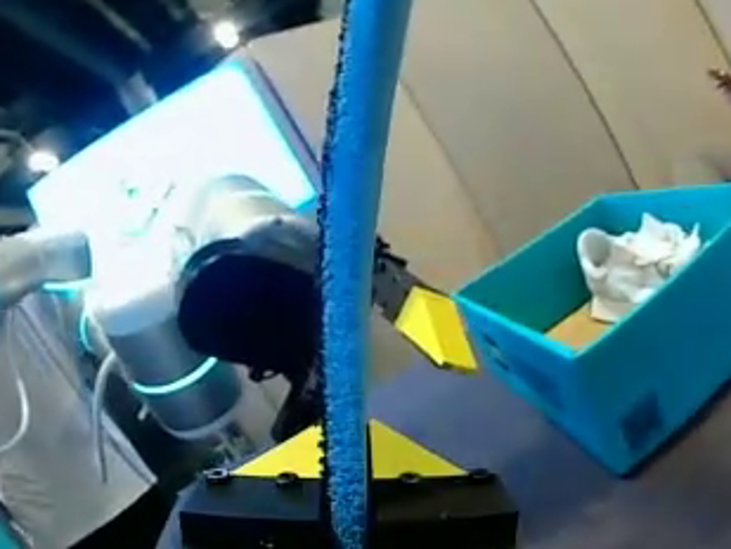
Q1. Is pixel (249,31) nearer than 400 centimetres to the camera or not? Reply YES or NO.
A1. NO

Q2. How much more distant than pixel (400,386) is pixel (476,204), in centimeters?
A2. 146 centimetres

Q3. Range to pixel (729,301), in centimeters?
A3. 38 centimetres

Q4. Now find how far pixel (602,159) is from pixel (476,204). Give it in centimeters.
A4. 70 centimetres

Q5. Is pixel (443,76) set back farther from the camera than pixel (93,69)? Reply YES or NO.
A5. NO

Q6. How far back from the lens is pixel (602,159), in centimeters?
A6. 227 centimetres

